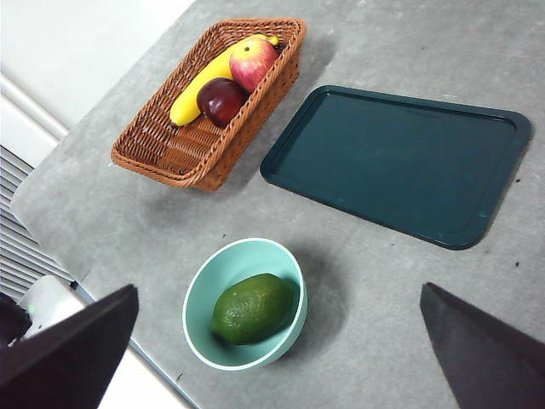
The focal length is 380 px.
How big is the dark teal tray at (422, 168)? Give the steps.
Actual size ≈ 26.5 cm
Opposite edges: (295, 114), (503, 188)
Size in the image = √((503 - 295)² + (188 - 114)²) = 221 px
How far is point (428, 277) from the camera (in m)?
0.344
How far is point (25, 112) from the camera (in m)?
1.089
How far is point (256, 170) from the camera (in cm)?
49.9
